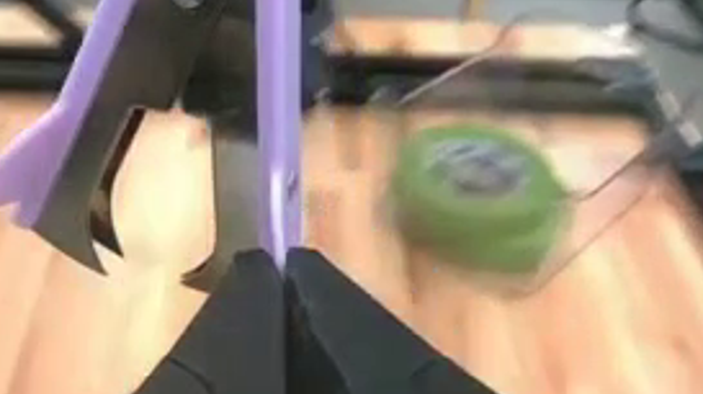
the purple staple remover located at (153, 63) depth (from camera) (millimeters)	128
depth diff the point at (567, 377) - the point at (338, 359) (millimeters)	529
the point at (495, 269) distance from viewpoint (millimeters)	664
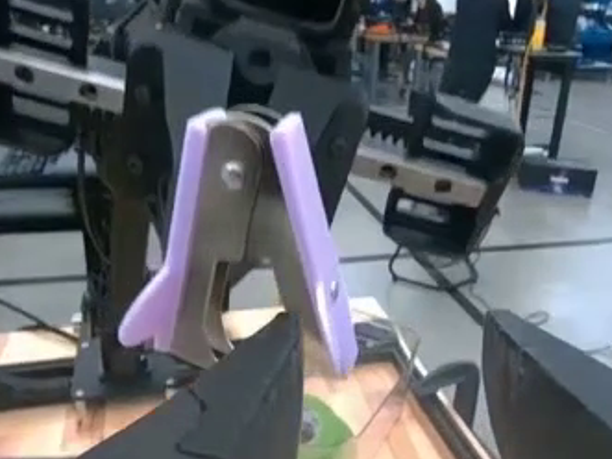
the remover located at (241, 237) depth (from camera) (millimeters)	113
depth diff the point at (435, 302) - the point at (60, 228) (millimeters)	1622
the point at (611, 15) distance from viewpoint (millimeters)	5574
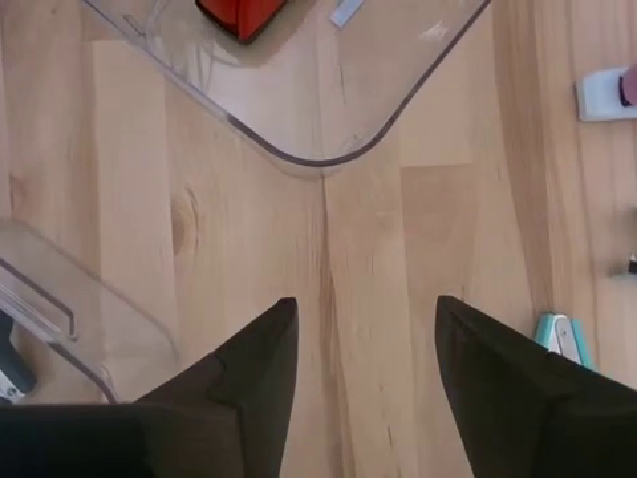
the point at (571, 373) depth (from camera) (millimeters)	66
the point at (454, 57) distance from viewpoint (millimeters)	266
